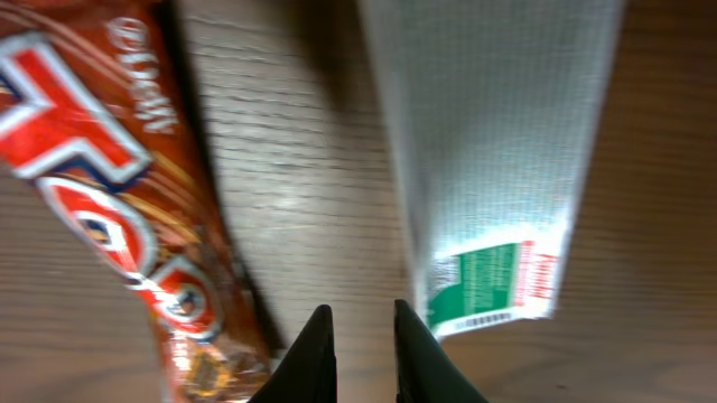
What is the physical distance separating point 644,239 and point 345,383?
0.157 meters

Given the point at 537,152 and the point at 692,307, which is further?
the point at 692,307

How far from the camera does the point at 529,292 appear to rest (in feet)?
0.528

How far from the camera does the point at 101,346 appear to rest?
0.159 m

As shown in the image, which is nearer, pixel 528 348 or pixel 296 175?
pixel 296 175

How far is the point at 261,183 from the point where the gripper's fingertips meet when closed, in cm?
5.3

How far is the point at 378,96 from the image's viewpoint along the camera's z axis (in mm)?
100

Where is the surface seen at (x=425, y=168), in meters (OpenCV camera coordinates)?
(0.022, -0.010, 0.116)

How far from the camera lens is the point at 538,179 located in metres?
0.123

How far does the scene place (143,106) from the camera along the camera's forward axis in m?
0.081

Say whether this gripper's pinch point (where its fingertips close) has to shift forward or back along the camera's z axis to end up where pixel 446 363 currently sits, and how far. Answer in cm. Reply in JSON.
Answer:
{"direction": "back", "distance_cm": 3.0}

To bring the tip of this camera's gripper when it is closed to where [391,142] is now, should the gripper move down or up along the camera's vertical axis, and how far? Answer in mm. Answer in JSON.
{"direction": "up", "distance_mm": 52}

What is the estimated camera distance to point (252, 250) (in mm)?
131

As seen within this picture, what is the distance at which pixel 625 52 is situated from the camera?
0.098 m

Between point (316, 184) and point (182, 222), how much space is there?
41 mm

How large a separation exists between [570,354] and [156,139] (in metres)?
0.224

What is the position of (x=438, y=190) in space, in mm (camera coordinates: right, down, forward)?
(28, -3, 122)

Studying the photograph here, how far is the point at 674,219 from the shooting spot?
141mm

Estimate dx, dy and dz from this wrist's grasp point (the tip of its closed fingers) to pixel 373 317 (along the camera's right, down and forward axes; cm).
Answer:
(0.8, 1.8, 6.7)

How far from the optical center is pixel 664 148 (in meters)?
0.119

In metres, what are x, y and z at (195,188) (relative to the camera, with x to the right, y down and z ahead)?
(-0.043, -0.003, 0.097)

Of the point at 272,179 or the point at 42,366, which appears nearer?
the point at 272,179

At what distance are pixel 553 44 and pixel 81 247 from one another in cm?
16.1

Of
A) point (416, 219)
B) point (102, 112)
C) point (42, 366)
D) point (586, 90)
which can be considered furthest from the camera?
point (42, 366)

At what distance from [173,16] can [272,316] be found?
0.385 feet

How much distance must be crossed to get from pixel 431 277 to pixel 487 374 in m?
0.099

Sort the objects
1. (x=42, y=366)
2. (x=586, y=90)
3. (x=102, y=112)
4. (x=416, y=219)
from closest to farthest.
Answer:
(x=102, y=112) → (x=586, y=90) → (x=416, y=219) → (x=42, y=366)
